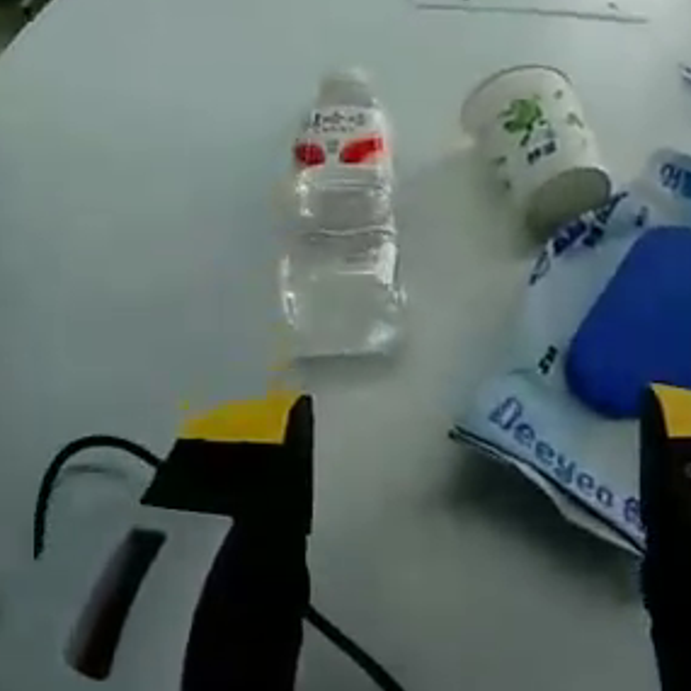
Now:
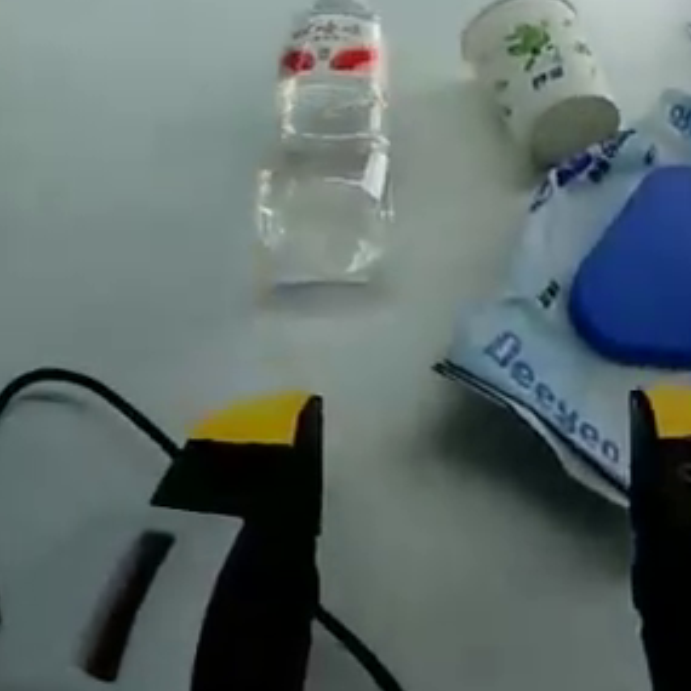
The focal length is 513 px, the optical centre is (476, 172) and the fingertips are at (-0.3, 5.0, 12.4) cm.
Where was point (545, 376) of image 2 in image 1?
[545, 435]
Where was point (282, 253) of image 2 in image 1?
[303, 331]
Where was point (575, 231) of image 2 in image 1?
[572, 297]
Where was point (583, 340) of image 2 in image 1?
[579, 400]
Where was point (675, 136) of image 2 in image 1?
[665, 196]
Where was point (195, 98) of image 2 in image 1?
[211, 178]
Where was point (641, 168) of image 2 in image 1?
[633, 231]
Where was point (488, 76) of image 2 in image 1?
[487, 149]
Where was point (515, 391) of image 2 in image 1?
[517, 450]
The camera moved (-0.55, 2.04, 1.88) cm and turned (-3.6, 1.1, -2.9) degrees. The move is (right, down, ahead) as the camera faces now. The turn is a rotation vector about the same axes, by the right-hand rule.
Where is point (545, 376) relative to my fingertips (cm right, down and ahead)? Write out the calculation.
Match in image 1: (545, 435)
Lens distortion: significant, but it mostly cancels in the depth
Without the rotation = (545, 435) rotated by (3.6, -1.1, 2.9) degrees = (521, 398)
Disparity in x = 521 - 545 = -24 px
Pixels from centre = 521 - 476 = 45 px
Depth = (focal length * move right - pixels from centre * move ahead) / disparity = (513 * (-0.55) - 45 * 1.88) / (-24) = (-282.15 - 84.6) / (-24) = -366.75 / (-24) = 15.3 cm
Right of the camera: about 2.2 cm
Down from the camera: about 6.5 cm
Offset = (right, down, depth) - fingertips = (2.2, 6.5, 15.3) - (-0.3, 5.0, 12.4) = (2.5, 1.5, 2.9) cm
Between the fingers? no
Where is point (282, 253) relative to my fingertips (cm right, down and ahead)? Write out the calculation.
Match in image 1: (303, 331)
Lens distortion: too large to triangulate
Depth by eye: about 18.8 cm
Right of the camera: about -7.5 cm
Down from the camera: about 3.1 cm
Offset = (right, down, depth) - fingertips = (-7.5, 3.1, 18.8) - (-0.3, 5.0, 12.4) = (-7.2, -1.9, 6.4) cm
Between the fingers? no
